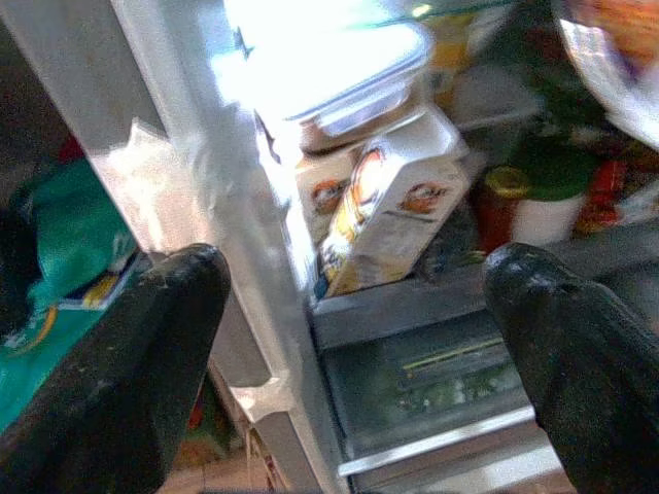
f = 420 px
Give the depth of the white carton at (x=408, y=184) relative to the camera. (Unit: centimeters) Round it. 33
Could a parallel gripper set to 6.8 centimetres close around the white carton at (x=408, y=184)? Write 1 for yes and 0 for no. 0
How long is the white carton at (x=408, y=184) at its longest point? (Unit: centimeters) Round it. 19
